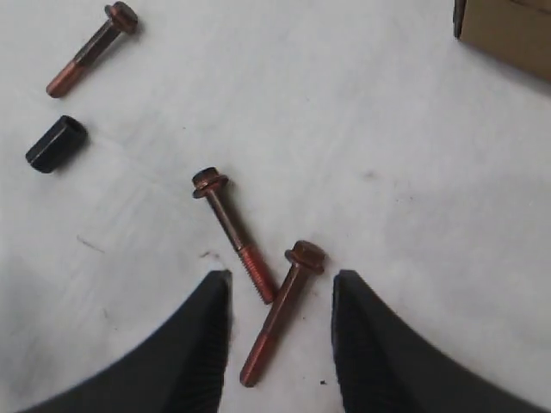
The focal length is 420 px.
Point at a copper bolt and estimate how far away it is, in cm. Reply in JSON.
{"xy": [209, 182], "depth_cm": 21.4}
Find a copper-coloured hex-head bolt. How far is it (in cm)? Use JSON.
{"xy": [306, 257], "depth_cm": 19.6}
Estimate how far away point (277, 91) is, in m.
0.23
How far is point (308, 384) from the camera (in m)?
0.20
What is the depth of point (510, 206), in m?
0.18
